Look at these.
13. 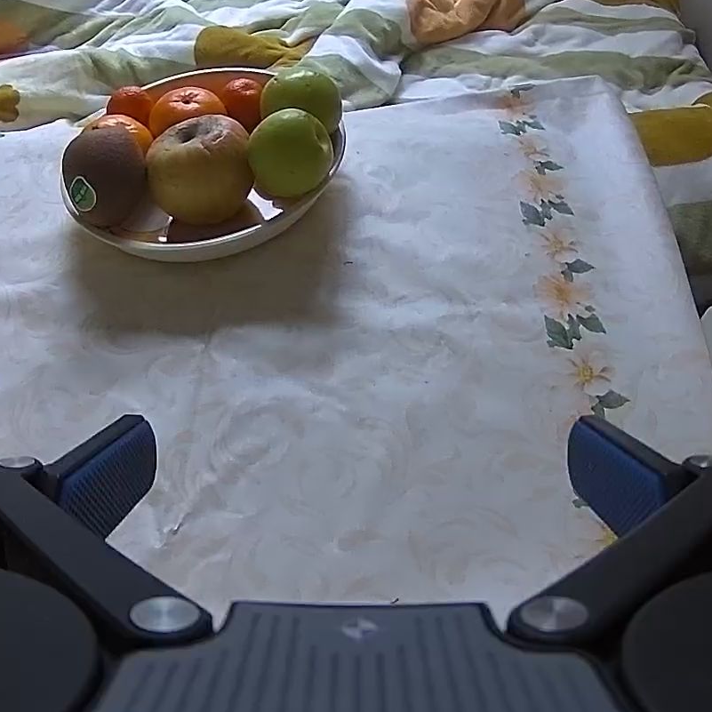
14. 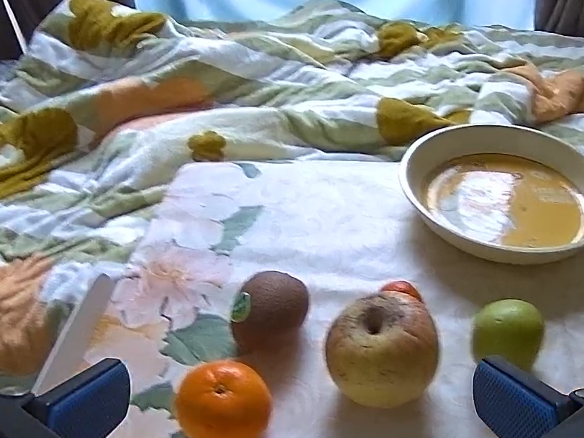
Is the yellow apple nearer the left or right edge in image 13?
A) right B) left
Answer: B
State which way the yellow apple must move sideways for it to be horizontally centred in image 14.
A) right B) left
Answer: B
